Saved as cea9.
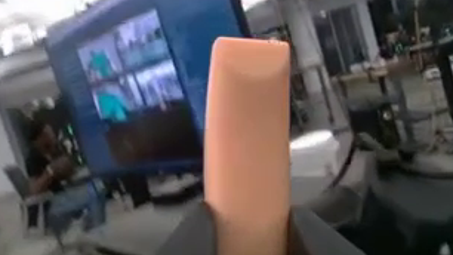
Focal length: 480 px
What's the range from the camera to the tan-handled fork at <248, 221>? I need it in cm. The distance between the lens and the tan-handled fork at <248, 221> is 9.6 cm.
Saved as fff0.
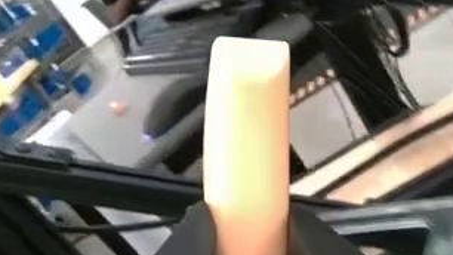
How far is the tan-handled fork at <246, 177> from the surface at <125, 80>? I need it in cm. A straight line from the tan-handled fork at <246, 177> to the surface at <125, 80> would be 96.9 cm long.
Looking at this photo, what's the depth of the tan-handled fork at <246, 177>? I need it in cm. The tan-handled fork at <246, 177> has a depth from the camera of 9.5 cm.
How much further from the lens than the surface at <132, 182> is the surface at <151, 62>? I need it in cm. The front-to-back separation from the surface at <132, 182> back to the surface at <151, 62> is 65.5 cm.
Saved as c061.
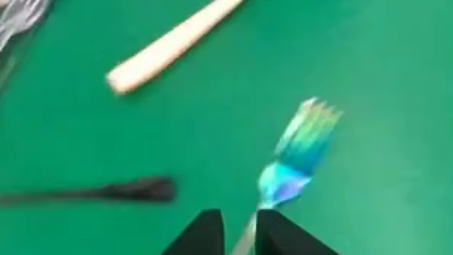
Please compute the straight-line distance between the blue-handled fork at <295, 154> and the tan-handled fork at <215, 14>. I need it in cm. The distance from the blue-handled fork at <295, 154> to the tan-handled fork at <215, 14> is 11.7 cm.
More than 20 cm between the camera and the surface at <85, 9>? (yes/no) yes
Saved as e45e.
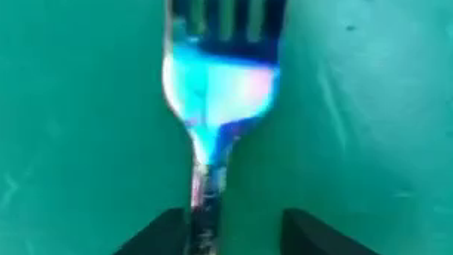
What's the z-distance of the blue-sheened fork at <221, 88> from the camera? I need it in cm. The blue-sheened fork at <221, 88> is at a depth of 9.2 cm.
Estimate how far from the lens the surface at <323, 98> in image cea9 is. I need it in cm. The surface at <323, 98> in image cea9 appears at a camera distance of 488.4 cm.
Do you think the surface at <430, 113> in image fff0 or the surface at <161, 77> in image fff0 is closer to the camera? Between the surface at <161, 77> in image fff0 and the surface at <430, 113> in image fff0, the nearer to the camera turns out to be the surface at <430, 113> in image fff0.
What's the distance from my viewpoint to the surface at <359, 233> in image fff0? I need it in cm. The depth of the surface at <359, 233> in image fff0 is 26.3 cm.
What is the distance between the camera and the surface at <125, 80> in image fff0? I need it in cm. The image puts the surface at <125, 80> in image fff0 at a depth of 103.1 cm.
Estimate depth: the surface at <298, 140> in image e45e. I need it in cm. From the lens, the surface at <298, 140> in image e45e is about 10.2 cm away.
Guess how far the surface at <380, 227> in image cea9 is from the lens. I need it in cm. The estimated depth of the surface at <380, 227> in image cea9 from the camera is 35.8 cm.
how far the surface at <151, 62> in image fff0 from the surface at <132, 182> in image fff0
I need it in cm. The estimated distance from the surface at <132, 182> in image fff0 to the surface at <151, 62> in image fff0 is 67.9 cm.
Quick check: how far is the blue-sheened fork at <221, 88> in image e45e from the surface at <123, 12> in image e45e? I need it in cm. Taking depth into account, the blue-sheened fork at <221, 88> in image e45e and the surface at <123, 12> in image e45e are 2.6 cm apart.
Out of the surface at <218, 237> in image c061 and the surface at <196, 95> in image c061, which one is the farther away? Of the two, the surface at <218, 237> in image c061 and the surface at <196, 95> in image c061, the farther is the surface at <196, 95> in image c061.
